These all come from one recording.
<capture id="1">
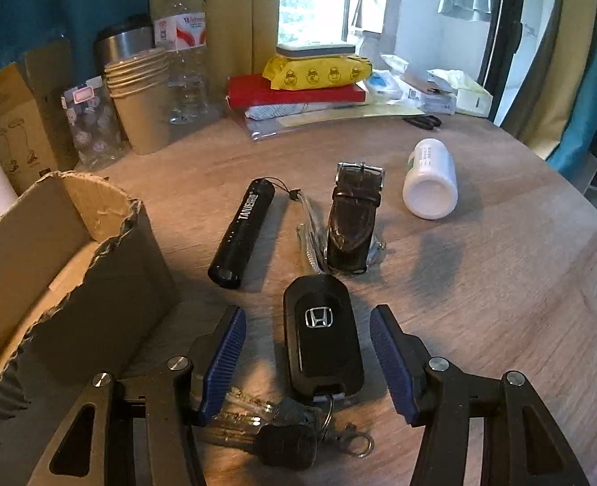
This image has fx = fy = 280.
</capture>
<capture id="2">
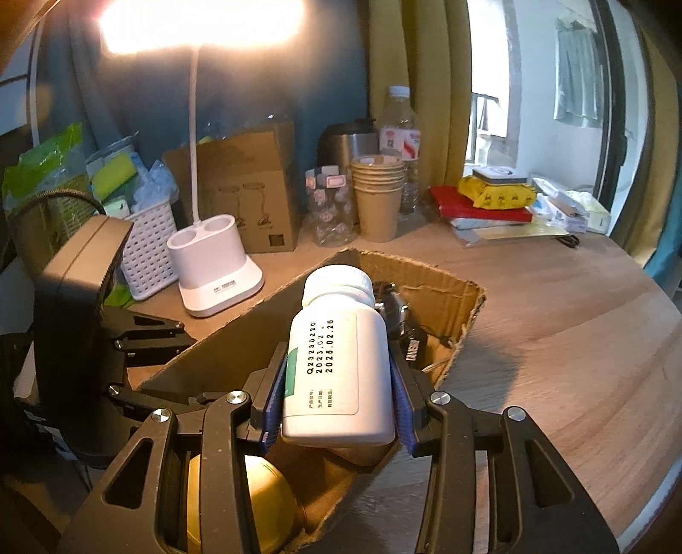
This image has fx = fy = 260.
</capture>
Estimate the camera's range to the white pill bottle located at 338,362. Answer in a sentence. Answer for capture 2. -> The white pill bottle located at 338,362 lies at roughly 8.6 cm from the camera.
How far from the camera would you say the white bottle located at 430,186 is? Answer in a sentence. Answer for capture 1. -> The camera is separated from the white bottle located at 430,186 by 17.9 cm.
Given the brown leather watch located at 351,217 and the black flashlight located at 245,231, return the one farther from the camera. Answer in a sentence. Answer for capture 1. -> Between the brown leather watch located at 351,217 and the black flashlight located at 245,231, the one lying at greater depth is the black flashlight.
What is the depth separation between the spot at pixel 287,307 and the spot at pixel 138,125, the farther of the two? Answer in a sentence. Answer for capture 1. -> Taking the spot at pixel 287,307 as the reference, the spot at pixel 138,125 is farther away by 11.3 cm.
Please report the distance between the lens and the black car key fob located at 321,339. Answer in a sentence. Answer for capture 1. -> The image puts the black car key fob located at 321,339 at a depth of 12.4 cm.
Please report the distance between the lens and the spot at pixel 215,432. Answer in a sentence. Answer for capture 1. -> The camera sees the spot at pixel 215,432 at a depth of 10.2 cm.
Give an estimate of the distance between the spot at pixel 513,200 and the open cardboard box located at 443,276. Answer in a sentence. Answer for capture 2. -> Going straight from the spot at pixel 513,200 to the open cardboard box located at 443,276 covers 29.5 cm.
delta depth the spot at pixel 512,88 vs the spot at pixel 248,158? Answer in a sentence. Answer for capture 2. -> Taking the spot at pixel 248,158 as the reference, the spot at pixel 512,88 is farther away by 106.2 cm.
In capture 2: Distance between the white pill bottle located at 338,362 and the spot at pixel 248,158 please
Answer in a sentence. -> The straight-line distance between the white pill bottle located at 338,362 and the spot at pixel 248,158 is 28.2 cm.
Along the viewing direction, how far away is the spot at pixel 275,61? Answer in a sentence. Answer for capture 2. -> The camera is separated from the spot at pixel 275,61 by 28.9 cm.
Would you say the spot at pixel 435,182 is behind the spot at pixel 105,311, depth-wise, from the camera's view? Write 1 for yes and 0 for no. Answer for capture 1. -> 1
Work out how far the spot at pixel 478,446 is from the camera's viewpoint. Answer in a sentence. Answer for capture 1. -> Looking through the camera, the spot at pixel 478,446 is about 8.9 cm away.
